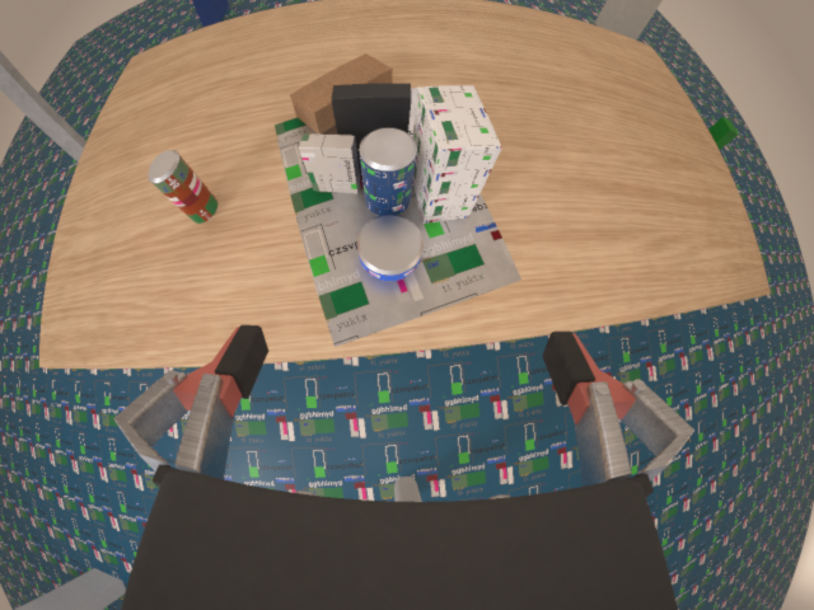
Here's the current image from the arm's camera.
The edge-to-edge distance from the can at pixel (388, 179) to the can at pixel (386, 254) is 1 centimetre.
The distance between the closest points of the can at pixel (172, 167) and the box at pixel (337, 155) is 16 centimetres.
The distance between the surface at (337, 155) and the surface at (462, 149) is 16 centimetres.
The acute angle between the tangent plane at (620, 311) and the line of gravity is 90°.
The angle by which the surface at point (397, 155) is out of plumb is 89°.
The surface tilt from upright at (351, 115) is 0°.
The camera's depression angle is 77°.
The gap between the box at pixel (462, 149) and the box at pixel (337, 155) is 8 centimetres.
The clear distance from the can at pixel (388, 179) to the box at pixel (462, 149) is 1 centimetre.
